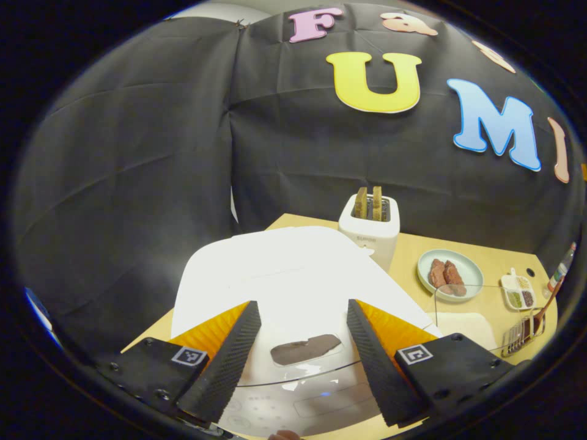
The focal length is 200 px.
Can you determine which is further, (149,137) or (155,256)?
(155,256)

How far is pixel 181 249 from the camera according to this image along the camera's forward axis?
29.11 inches

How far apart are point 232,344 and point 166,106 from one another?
0.867 meters

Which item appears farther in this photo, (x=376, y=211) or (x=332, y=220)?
(x=332, y=220)

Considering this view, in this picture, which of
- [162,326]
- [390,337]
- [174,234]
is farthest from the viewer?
[174,234]

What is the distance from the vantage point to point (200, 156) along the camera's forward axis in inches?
28.71

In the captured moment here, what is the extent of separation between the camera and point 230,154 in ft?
2.817

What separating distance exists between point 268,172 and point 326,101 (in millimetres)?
421

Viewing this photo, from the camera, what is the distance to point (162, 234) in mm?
659

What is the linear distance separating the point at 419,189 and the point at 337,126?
0.379m

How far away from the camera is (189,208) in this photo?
747mm

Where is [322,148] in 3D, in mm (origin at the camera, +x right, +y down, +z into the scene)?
(105, -299, 673)

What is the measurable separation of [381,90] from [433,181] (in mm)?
406

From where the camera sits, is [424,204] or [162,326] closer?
[162,326]

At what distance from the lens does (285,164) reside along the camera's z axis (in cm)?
77.8

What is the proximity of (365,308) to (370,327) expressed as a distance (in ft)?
0.100

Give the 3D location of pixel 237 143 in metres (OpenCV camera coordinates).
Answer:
(-0.269, -0.412, 0.844)

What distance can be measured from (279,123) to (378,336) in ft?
2.668

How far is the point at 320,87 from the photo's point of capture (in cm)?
56.4

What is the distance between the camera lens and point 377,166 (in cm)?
60.4

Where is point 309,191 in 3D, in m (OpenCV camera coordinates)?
(0.065, -0.131, 0.780)

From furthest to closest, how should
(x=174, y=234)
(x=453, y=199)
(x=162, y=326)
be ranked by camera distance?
(x=174, y=234) → (x=453, y=199) → (x=162, y=326)

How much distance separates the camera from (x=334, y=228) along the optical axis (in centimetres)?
72.7
